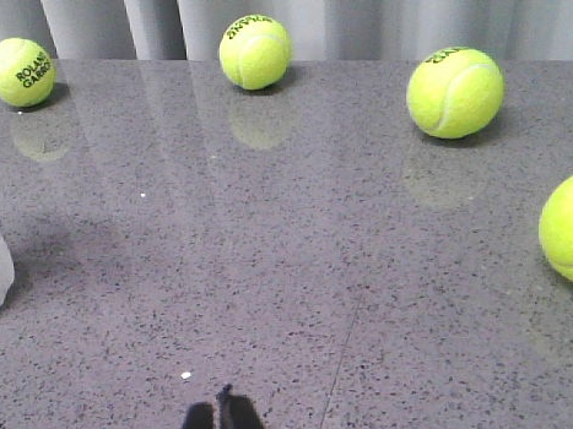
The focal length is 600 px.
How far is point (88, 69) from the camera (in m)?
0.71
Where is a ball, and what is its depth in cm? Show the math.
Pixel: (457, 85)
Opposite edges: (455, 47), (455, 137)
Size in the image = 137 − 47 = 90 px
Real size ≈ 6.2 cm
Depth = focal length × real size ÷ size in the image = 600 × 6.2 ÷ 90 = 41.3 cm
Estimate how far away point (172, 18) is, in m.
0.67
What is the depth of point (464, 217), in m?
0.39
